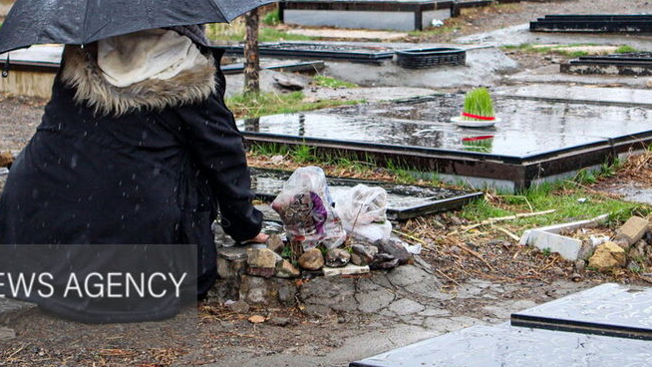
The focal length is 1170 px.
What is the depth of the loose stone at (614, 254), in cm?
500.8
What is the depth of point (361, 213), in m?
5.051
